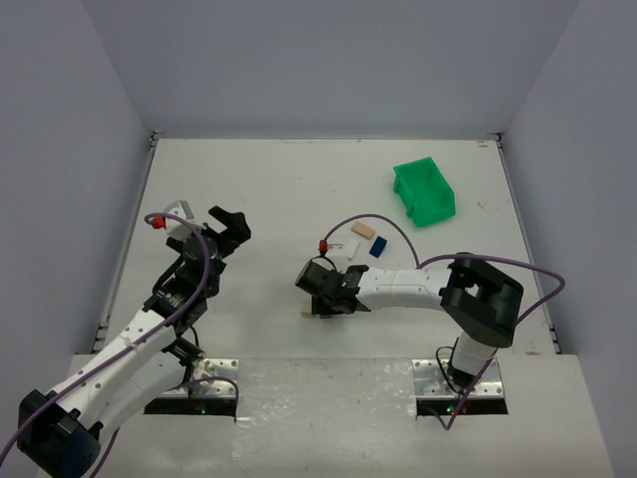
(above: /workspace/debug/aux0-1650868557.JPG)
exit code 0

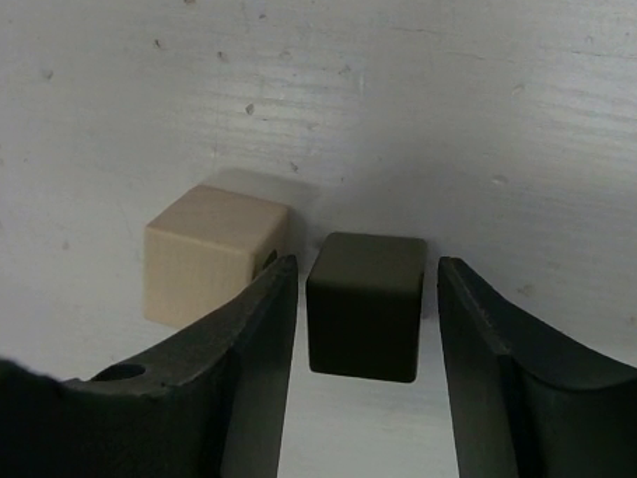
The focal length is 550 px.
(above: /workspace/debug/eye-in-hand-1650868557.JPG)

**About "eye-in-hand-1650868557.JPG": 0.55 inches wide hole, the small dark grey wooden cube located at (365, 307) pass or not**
No

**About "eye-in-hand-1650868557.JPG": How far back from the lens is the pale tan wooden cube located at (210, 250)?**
Maybe 5.3 inches.

